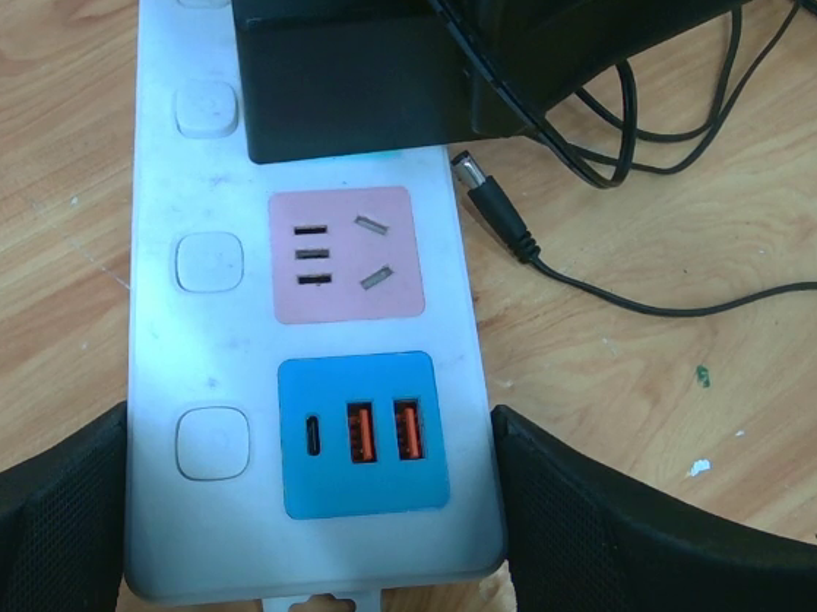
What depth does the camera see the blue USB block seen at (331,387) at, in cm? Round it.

13 cm

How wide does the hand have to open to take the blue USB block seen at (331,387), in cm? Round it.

3 cm

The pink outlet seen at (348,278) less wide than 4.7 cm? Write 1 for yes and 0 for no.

1

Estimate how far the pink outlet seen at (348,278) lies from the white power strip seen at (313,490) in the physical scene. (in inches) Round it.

2 in

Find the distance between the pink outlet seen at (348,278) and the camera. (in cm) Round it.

14 cm

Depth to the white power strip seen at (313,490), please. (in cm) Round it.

13 cm

